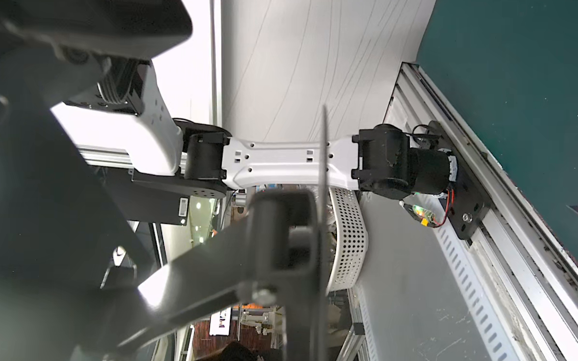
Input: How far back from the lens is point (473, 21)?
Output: 47.5 centimetres
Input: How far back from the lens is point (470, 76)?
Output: 46.5 centimetres
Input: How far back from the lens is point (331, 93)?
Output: 72.2 centimetres
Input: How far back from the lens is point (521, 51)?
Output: 37.1 centimetres
